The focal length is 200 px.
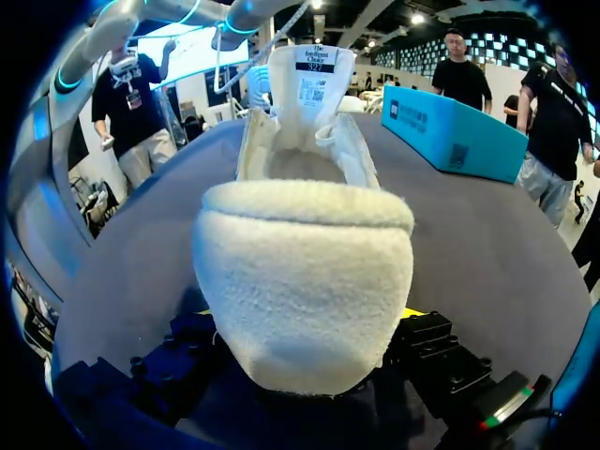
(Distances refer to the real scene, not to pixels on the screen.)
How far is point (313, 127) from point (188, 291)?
0.182 meters

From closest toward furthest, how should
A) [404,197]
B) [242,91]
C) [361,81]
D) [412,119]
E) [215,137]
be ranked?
[404,197], [412,119], [215,137], [242,91], [361,81]

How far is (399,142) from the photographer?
1.348 ft

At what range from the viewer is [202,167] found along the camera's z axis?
34.1 cm

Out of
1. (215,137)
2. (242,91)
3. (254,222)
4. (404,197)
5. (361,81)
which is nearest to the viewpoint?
(254,222)

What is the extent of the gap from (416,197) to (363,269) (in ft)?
0.783

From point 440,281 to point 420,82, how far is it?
6919 millimetres

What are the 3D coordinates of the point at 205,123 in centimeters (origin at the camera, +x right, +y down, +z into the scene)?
(-219.2, -219.7, 317.9)

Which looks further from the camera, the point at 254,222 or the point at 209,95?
the point at 209,95

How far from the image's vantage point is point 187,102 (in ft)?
7.688

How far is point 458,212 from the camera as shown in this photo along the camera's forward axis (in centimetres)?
21.6

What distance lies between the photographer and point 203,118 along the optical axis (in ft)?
11.138

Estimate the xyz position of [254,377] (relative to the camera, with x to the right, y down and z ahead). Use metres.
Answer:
(-0.021, 0.054, 0.055)

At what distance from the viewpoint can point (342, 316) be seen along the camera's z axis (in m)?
0.050

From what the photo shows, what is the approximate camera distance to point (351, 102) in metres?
1.303

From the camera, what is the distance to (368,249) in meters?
0.046

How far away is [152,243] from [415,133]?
20.53 inches

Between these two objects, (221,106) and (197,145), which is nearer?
(197,145)

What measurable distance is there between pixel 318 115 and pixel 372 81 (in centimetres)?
648.7

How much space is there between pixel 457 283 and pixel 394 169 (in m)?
0.221

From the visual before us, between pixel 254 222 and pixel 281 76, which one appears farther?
pixel 281 76

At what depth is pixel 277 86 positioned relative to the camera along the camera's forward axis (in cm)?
13.1

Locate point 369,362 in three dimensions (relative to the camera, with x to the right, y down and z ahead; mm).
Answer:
(19, 45, 55)
